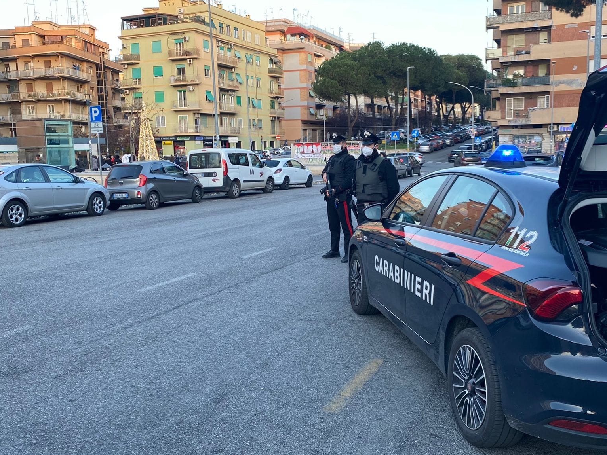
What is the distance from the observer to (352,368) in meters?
4.76

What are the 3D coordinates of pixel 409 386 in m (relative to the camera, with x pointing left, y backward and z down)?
(-0.78, -4.41, 1.16)

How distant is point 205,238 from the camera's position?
12.1m

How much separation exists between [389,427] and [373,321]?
229cm

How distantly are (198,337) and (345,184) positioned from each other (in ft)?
14.1

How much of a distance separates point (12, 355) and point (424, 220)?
3.62 m

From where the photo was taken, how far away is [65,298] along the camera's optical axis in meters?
7.20

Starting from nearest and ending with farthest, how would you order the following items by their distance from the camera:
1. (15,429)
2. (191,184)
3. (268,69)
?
(15,429)
(191,184)
(268,69)

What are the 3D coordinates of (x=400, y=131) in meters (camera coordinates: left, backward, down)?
(-10.97, -68.29, -10.90)

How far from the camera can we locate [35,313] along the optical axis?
21.4ft

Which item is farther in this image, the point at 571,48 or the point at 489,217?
the point at 571,48

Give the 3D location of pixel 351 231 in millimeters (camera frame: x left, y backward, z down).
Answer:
(-747, -9374, 58)

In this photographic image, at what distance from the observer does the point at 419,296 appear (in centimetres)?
429

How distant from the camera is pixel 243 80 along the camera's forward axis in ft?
242

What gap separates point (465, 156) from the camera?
4341 centimetres

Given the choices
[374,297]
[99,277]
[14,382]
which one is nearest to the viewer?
[14,382]

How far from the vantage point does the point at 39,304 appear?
6.91 m

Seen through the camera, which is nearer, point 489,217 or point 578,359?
point 578,359

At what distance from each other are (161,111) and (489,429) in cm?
6766

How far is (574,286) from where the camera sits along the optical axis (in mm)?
2970

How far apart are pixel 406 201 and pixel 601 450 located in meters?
2.52

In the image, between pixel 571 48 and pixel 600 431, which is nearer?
pixel 600 431

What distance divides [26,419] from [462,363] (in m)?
2.78
